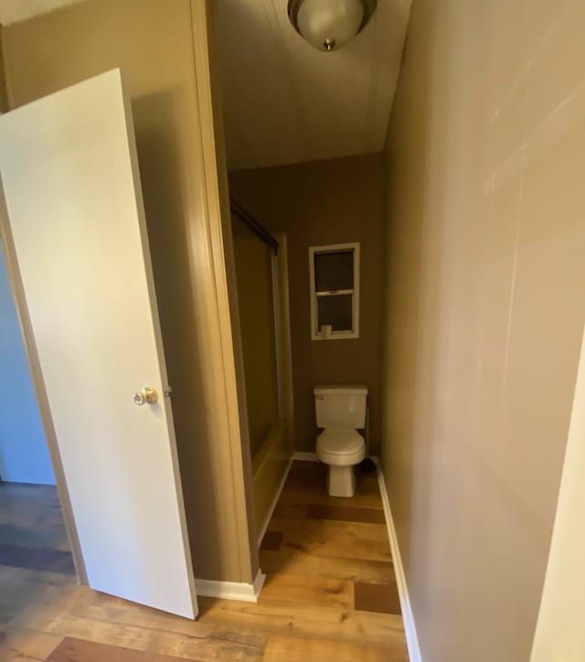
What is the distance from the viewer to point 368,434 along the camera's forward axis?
2.42 m

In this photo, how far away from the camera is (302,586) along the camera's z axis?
4.58 ft

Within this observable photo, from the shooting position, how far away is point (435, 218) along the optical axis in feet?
2.84

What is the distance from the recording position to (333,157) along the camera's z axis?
222 centimetres

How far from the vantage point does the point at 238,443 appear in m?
1.23

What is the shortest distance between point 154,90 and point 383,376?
202cm

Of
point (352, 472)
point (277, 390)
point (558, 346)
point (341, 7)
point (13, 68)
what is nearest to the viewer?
point (558, 346)

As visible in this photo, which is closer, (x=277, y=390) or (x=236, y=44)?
(x=236, y=44)

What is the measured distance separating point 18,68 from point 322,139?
1543mm

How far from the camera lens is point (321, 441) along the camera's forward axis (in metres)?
2.07

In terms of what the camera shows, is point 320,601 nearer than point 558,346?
No

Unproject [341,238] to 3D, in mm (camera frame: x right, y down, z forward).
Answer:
(378, -718, 2287)

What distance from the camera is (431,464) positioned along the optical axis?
2.95 ft

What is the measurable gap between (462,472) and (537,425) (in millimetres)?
327

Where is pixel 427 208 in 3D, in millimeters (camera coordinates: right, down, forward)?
(434, -393, 952)

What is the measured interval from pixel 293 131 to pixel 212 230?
1215mm

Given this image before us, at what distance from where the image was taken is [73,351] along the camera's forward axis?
118 centimetres

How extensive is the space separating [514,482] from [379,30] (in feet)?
5.28

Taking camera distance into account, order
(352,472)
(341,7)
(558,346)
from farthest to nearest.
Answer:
(352,472), (341,7), (558,346)

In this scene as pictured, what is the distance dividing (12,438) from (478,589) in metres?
3.13

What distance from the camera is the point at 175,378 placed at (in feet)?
4.08

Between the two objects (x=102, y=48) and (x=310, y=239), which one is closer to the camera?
(x=102, y=48)

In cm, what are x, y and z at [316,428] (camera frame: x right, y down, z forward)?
(21, 82, 250)
